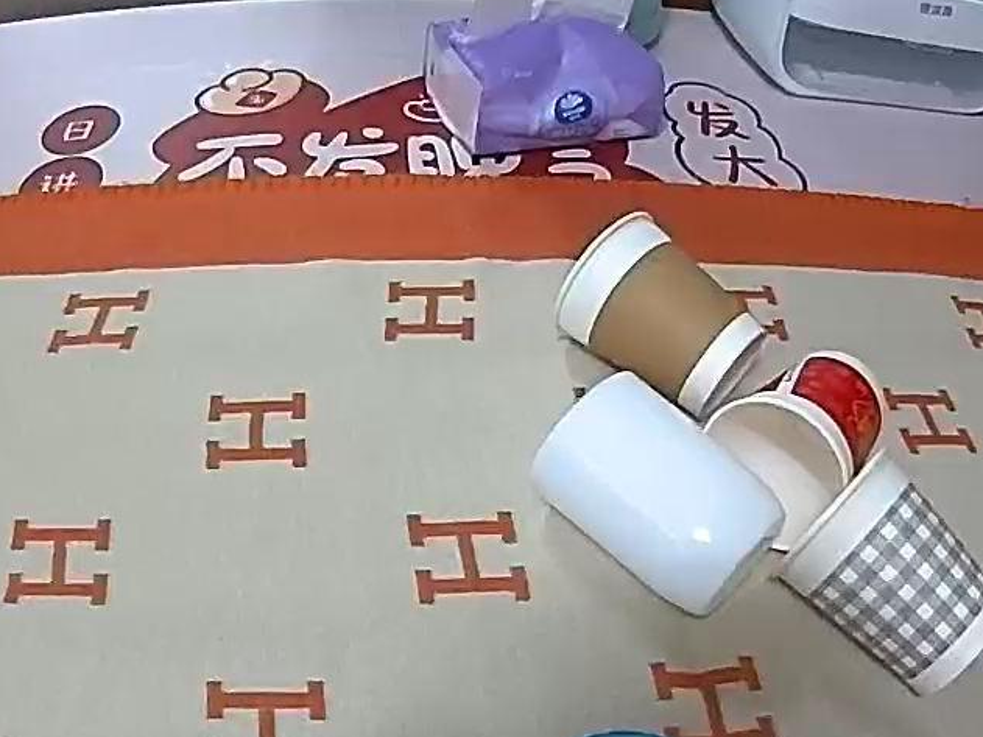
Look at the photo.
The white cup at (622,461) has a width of 6 centimetres.
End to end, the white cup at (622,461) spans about 10 centimetres.
